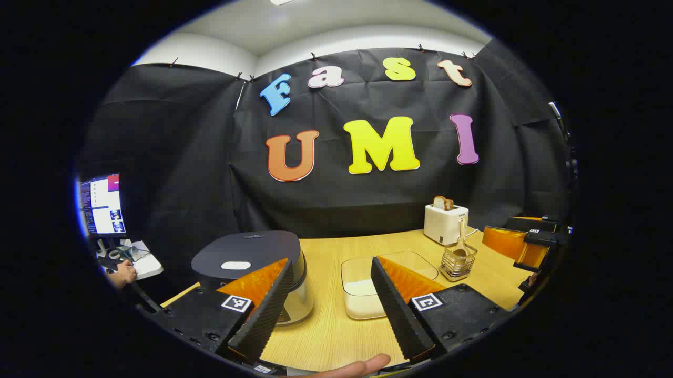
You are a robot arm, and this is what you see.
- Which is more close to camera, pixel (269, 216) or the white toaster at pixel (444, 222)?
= white toaster at pixel (444, 222)
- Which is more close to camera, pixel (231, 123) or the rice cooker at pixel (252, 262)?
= rice cooker at pixel (252, 262)
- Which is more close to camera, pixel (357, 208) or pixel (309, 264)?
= pixel (309, 264)
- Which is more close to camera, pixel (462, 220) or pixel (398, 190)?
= pixel (462, 220)
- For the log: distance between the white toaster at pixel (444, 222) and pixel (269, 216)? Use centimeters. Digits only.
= 82.8
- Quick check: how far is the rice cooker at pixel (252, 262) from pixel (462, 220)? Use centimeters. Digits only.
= 48.8
